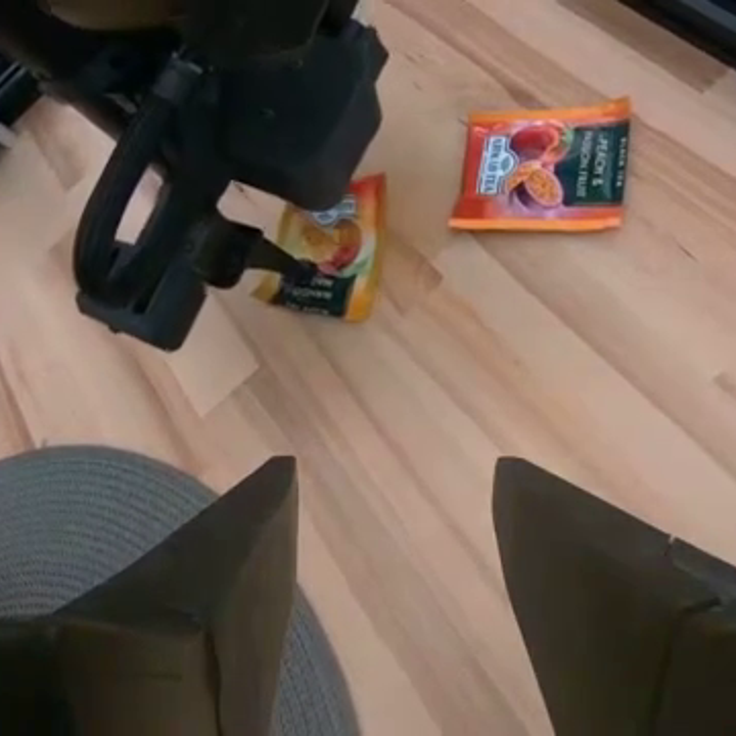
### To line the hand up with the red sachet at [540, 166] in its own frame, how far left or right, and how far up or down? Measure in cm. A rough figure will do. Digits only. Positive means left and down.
[-8, -4]

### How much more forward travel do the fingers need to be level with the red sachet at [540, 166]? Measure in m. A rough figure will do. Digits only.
0.22

